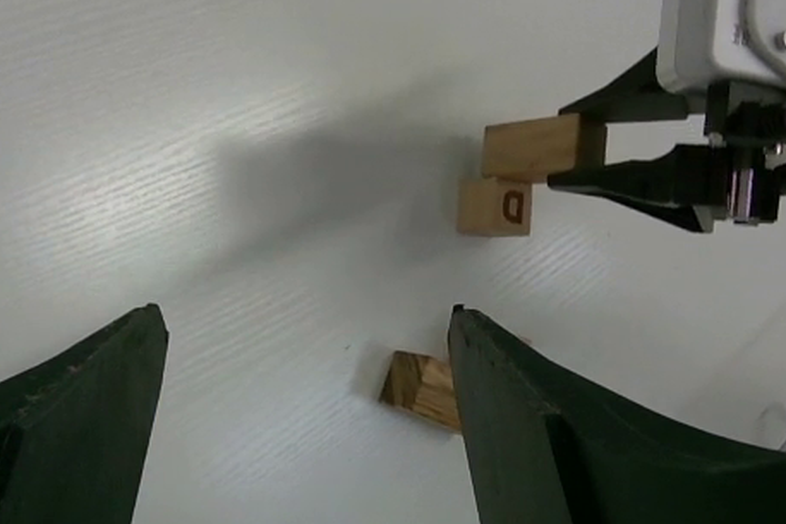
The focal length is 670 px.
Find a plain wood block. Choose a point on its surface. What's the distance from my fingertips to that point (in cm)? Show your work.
Where the fingertips would meet: pixel (303, 321), depth: about 14.9 cm
Plain wood block: pixel (421, 382), depth: about 34.0 cm
Forward = object depth - fingertip depth = 34.0 - 14.9 = 19.1 cm
Right of the fingertips: about 5.1 cm
Down from the fingertips: about 5.4 cm
Total distance = sqrt(forward^2 + right^2 + down^2) = sqrt(19.1^2 + 5.1^2 + 5.4^2) = 20.5 cm
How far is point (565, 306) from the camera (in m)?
0.436
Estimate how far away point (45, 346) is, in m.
0.276
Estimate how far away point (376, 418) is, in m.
0.358
